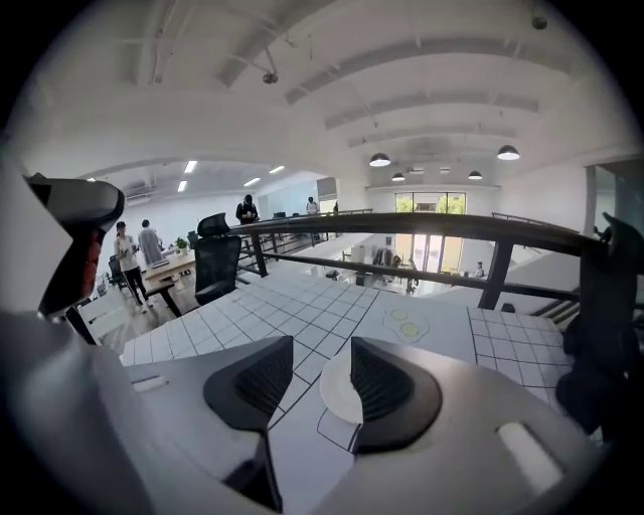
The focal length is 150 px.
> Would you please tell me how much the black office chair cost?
I'm afraid the photo can't show what the chair cost.
> How far away does the plate at [337, 391] sit from the point where this was shot?
The depth is 0.21 m.
> From the camera, how far is point [287, 162]?
Point [287, 162] sits about 3.02 m away.
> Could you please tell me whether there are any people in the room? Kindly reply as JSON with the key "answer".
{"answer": "yes"}
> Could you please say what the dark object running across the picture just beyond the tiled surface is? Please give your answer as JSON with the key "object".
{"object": "railing"}
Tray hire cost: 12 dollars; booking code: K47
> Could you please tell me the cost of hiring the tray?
12 dollars
